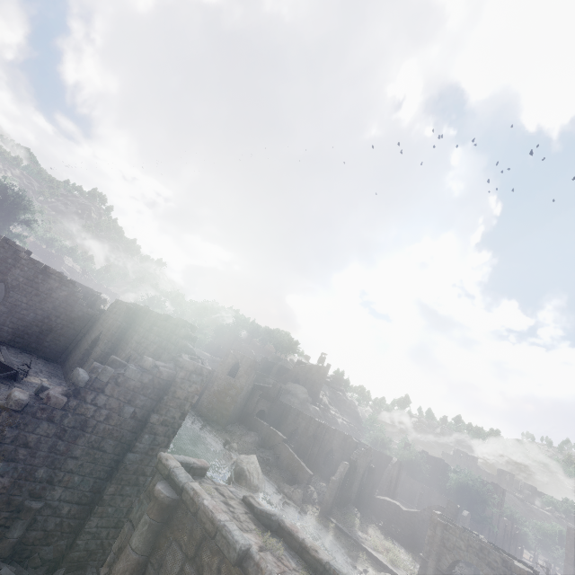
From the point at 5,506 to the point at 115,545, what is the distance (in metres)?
4.51

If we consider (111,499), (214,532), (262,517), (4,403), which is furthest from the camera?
(111,499)

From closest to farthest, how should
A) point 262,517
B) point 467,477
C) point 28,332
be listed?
point 262,517, point 28,332, point 467,477

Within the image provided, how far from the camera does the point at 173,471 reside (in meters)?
7.08

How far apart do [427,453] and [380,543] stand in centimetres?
5380

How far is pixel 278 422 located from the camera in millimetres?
53750

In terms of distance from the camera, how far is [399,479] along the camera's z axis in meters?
47.4

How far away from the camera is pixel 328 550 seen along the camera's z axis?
27188 mm

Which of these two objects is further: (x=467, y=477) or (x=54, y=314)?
(x=467, y=477)

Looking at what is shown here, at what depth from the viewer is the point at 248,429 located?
4616 centimetres

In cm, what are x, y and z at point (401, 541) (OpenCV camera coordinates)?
(1334, 2979, 3375)

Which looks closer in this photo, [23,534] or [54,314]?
[23,534]

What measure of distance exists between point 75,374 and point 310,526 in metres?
31.1

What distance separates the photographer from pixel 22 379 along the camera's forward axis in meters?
16.7

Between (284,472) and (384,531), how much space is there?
13.5 metres

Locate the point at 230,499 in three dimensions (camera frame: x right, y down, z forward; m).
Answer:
(-1.54, 5.72, 7.74)

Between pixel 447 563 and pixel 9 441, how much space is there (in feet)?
111

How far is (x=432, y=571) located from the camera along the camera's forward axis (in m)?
25.2

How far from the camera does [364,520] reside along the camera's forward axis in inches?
1380

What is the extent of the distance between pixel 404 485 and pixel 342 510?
37.0 metres

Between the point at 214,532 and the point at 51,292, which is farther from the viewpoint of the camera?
the point at 51,292

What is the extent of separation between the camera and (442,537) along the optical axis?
1030 inches

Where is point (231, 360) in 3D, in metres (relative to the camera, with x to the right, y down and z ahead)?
(-9.72, 12.67, 49.75)
